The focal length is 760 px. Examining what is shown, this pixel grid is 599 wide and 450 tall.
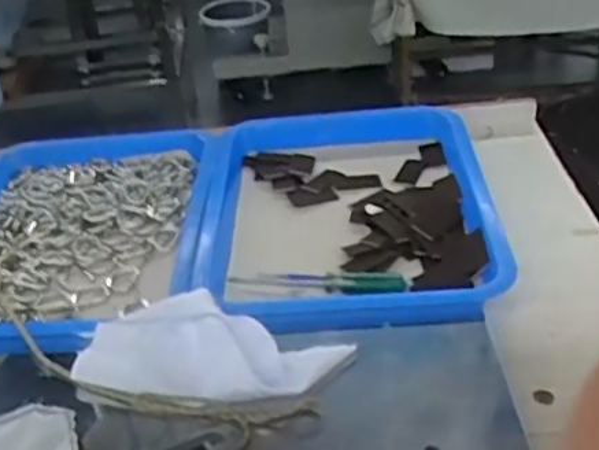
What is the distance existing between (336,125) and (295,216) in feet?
0.372

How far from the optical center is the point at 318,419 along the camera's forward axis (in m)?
0.436

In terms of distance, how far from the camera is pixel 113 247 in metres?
0.619

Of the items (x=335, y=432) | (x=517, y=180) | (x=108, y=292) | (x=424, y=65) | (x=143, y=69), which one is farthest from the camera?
(x=143, y=69)

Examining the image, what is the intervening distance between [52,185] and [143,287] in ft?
0.580

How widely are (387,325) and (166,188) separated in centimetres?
26.9

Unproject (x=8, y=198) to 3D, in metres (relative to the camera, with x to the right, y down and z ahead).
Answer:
(-0.261, -0.024, 0.676)

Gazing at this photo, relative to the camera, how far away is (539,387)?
465 millimetres

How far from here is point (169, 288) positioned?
558 mm

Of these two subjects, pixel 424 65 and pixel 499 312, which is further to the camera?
pixel 424 65

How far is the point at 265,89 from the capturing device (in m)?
2.607

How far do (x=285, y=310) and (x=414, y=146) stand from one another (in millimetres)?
266

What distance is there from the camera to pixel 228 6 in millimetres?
2577

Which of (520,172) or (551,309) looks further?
(520,172)

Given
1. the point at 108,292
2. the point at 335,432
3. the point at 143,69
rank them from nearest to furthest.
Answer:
the point at 335,432 < the point at 108,292 < the point at 143,69

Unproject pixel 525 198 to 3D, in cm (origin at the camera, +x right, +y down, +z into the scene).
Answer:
(18.1, -2.1, 61.8)

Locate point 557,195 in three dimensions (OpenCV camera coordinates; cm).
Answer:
(21.2, -2.4, 63.7)

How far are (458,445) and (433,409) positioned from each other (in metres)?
0.028

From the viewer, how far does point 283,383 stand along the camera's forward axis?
44.7cm

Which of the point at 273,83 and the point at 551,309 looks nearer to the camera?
the point at 551,309

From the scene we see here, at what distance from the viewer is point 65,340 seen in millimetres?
509

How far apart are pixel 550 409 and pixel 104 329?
10.85 inches

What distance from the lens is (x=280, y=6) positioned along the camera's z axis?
2593 mm
